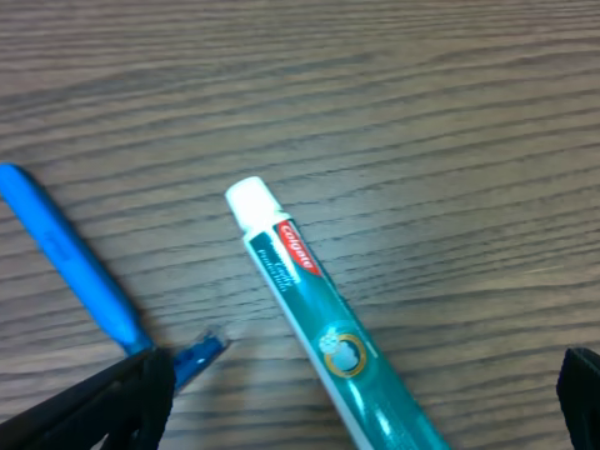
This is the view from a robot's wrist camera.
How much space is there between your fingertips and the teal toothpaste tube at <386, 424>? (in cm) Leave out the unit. 6.0
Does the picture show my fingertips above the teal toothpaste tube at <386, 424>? yes
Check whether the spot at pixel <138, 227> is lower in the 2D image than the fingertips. no
